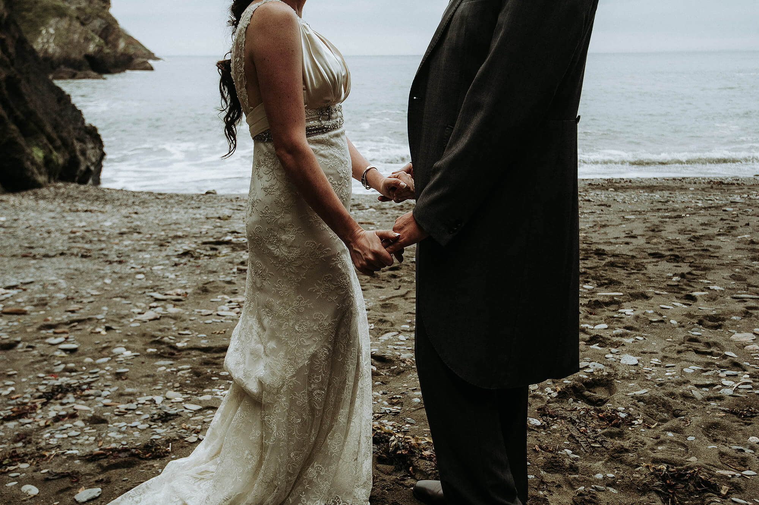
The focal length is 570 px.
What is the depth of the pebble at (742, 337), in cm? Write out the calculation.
Edge pixels: (730, 337), (755, 337)
True span ≈ 17.2 cm
Span in pixels = 755 - 730 = 25 px
Depth = focal length × true span / span in pixels = 570 × 17.2 / 25 = 392.2 cm
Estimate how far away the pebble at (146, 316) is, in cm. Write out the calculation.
Edge pixels: (135, 319), (159, 313)
True span ≈ 20.1 cm
Span in pixels = √((159 - 135)² + (319 - 313)²) = 25 px
Depth = focal length × true span / span in pixels = 570 × 20.1 / 25 = 458.3 cm
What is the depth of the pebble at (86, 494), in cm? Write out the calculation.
Edge pixels: (75, 500), (101, 489)
True span ≈ 12.4 cm
Span in pixels = √((101 - 75)² + (500 - 489)²) = 28 px
Depth = focal length × true span / span in pixels = 570 × 12.4 / 28 = 252.4 cm
